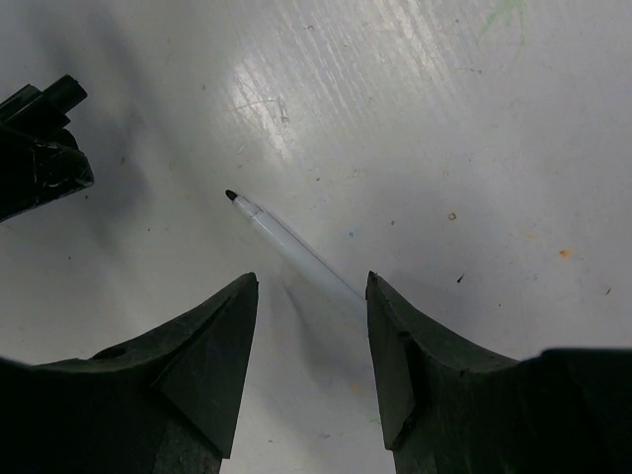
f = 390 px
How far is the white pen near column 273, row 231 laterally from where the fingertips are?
Left by 1.6 cm.

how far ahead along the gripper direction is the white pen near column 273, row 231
2.6 cm.

